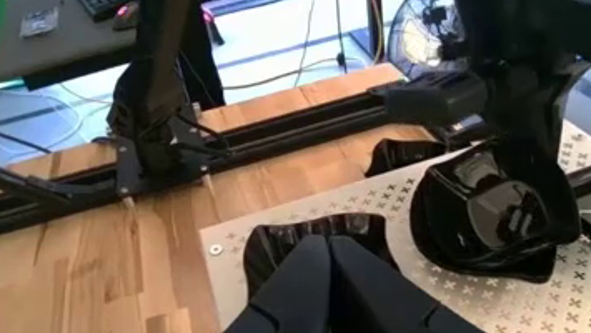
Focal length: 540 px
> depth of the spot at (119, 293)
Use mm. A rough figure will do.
586
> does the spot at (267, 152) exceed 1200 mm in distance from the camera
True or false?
False.
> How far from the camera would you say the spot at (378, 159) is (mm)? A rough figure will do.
689
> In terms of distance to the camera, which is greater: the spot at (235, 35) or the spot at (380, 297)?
spot at (235, 35)
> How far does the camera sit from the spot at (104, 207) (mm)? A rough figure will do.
719
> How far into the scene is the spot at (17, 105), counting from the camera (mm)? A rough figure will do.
3004
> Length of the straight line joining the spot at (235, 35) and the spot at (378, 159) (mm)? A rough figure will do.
2862
